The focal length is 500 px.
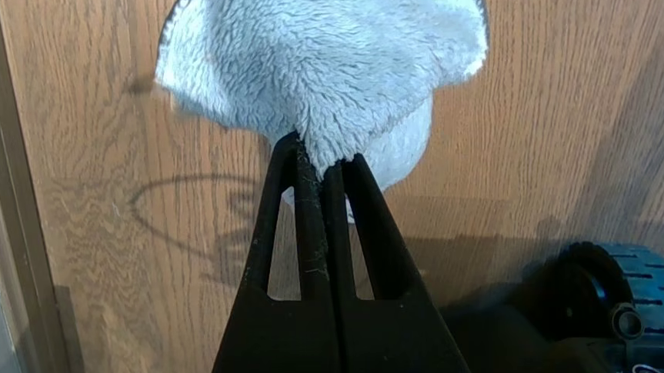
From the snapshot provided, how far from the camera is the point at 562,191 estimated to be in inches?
21.62

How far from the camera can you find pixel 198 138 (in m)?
0.485

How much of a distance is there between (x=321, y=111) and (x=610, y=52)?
0.448 metres

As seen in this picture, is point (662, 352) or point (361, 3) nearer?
point (361, 3)

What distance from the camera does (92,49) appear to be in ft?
1.421

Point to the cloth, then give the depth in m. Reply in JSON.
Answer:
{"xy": [325, 34], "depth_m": 0.129}

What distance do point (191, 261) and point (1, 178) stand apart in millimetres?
212

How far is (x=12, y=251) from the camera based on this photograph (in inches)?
18.27

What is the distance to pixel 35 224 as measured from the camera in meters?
0.501

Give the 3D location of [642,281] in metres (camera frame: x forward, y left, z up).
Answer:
(0.476, -0.270, -0.084)

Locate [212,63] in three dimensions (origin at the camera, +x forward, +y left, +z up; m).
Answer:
(0.132, 0.032, 0.033)

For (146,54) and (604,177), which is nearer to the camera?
(146,54)

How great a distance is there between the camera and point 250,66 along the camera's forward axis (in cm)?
13.0

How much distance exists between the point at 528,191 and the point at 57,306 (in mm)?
549

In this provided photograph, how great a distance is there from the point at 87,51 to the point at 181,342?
36.7 centimetres

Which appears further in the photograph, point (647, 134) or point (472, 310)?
point (472, 310)

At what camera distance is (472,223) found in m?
0.560

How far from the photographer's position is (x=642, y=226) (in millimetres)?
578
